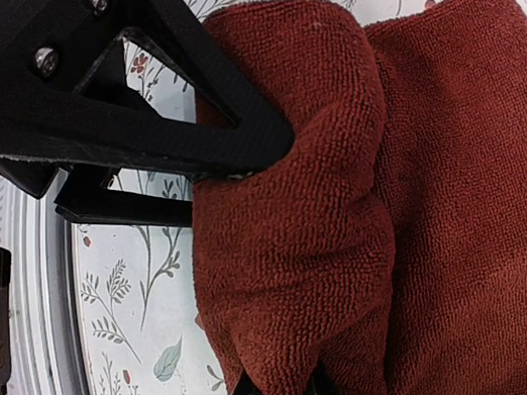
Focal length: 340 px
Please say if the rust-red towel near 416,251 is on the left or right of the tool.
Right.

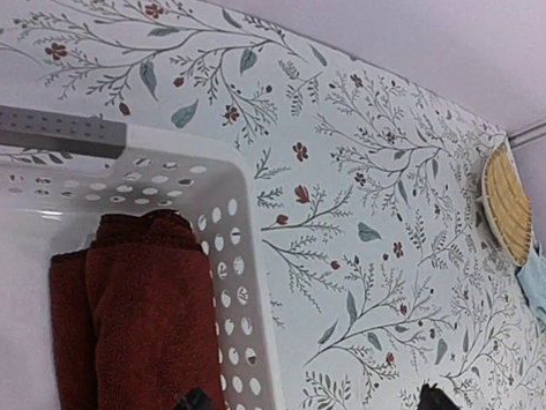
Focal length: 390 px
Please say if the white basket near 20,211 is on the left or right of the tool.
Left.

